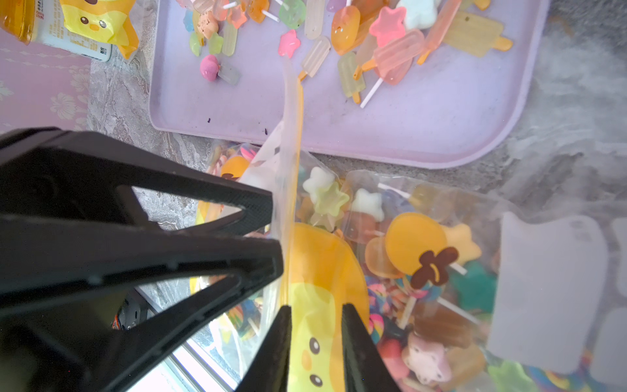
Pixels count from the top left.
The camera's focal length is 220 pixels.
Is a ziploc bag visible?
yes
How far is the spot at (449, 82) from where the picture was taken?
About 12.6 centimetres from the camera.
